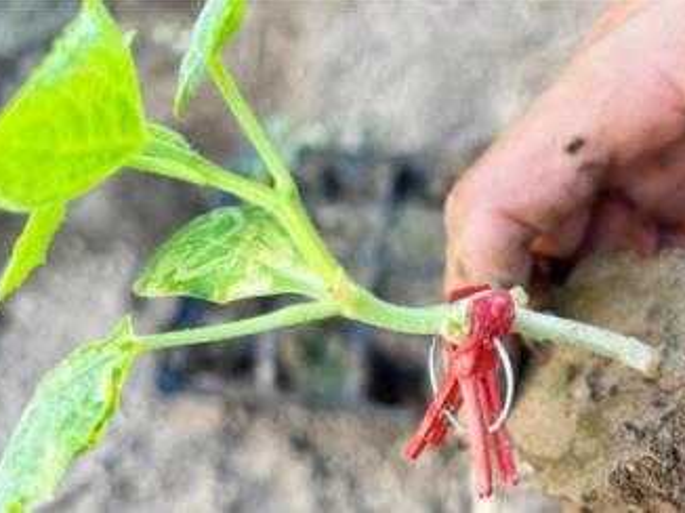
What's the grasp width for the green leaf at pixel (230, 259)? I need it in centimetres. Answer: Around 1.3 centimeters.
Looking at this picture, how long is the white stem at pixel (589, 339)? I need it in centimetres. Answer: Around 2.1 centimeters.
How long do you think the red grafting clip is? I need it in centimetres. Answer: Around 2.8 centimeters.
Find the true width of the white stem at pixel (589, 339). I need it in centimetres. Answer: Around 0.3 centimeters.
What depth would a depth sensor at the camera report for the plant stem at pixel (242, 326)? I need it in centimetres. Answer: Around 24.6 centimeters.
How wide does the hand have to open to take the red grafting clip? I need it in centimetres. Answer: Around 1.0 centimeters.
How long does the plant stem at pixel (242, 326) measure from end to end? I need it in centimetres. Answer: Around 2.6 centimeters.
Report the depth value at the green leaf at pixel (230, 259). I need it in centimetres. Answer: Around 26.1 centimeters.
